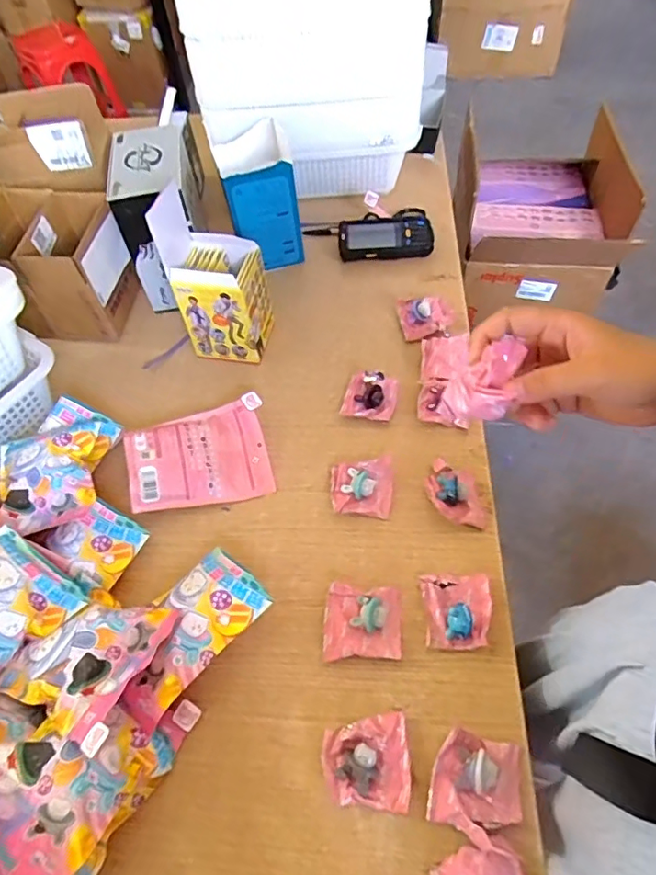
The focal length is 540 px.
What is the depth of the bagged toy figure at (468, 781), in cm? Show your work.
Endpoints: (473, 734), (474, 844)
True size ≈ 9.5 cm
Size in pixels = √((474 − 473)² + (844 − 734)²) = 110 px
Depth = focal length × true size ÷ size in pixels = 540 × 9.5 ÷ 110 = 46.6 cm
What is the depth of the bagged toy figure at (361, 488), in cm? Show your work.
Endpoints: (330, 488), (393, 488)
True size ≈ 7.5 cm
Size in pixels = 393 − 330 = 63 px
Depth = focal length × true size ÷ size in pixels = 540 × 7.5 ÷ 63 = 64.3 cm
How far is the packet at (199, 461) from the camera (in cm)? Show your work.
Endpoints: (125, 465), (265, 442)
True size ≈ 17.4 cm
Size in pixels = √((265 − 125)² + (465 − 442)²) = 142 px
Depth = focal length × true size ÷ size in pixels = 540 × 17.4 ÷ 142 = 66.2 cm
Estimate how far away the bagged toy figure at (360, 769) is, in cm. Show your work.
Endpoints: (393, 711), (393, 814)
True size ≈ 9.2 cm
Size in pixels = 814 − 711 = 103 px
Depth = focal length × true size ÷ size in pixels = 540 × 9.2 ÷ 103 = 48.2 cm
